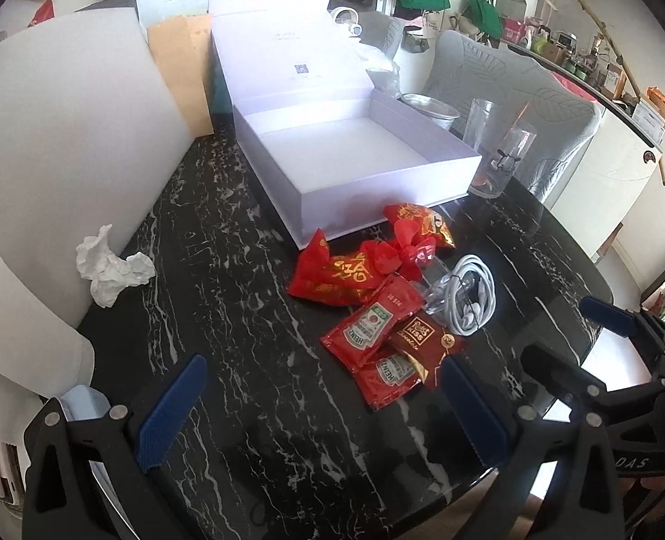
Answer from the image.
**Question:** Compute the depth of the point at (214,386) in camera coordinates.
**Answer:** It's 16.3 centimetres away.

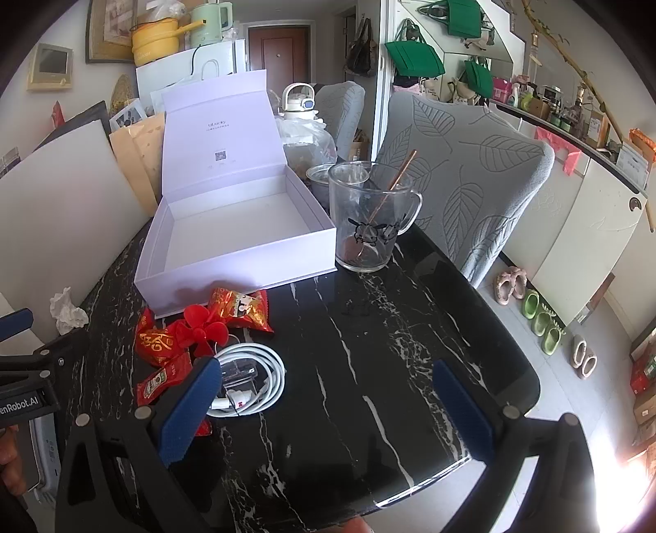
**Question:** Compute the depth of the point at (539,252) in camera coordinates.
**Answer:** It's 114.9 centimetres away.

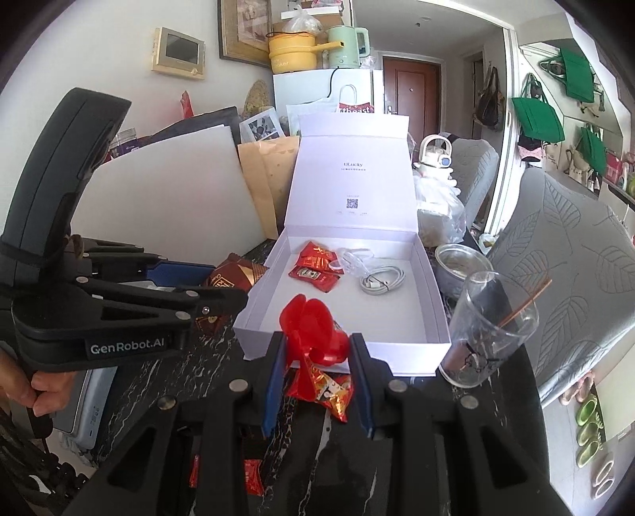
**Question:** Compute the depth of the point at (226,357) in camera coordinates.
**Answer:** It's 27.7 centimetres away.

